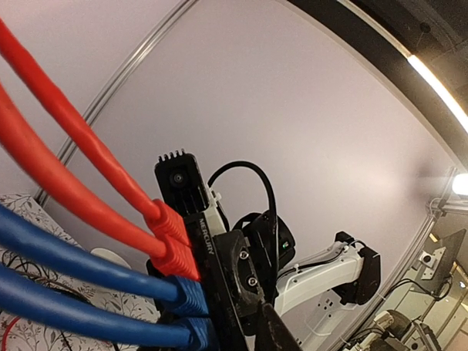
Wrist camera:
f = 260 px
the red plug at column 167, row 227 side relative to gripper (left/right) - left
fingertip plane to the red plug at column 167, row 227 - 6 millimetres
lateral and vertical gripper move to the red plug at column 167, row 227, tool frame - left 17 millimetres / up 37 millimetres
